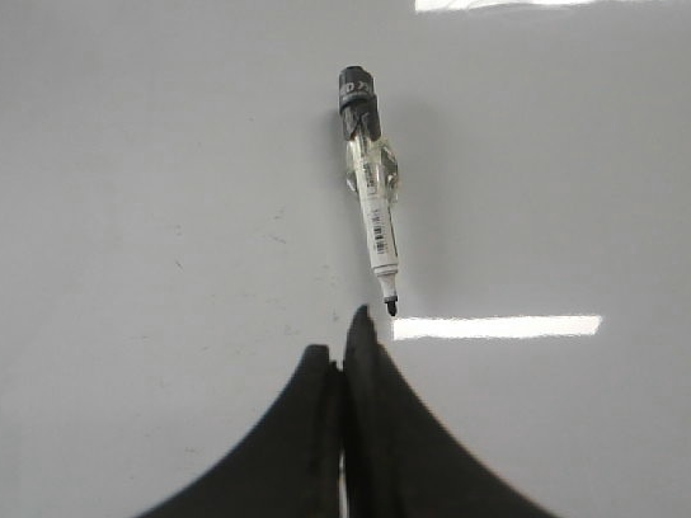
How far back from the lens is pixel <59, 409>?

Around 33.7 centimetres

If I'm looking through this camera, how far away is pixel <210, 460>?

Around 33.1 centimetres

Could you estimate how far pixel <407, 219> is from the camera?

Around 35.2 centimetres

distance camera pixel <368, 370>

Around 10.7 centimetres

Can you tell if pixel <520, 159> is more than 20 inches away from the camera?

No

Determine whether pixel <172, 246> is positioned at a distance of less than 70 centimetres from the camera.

Yes

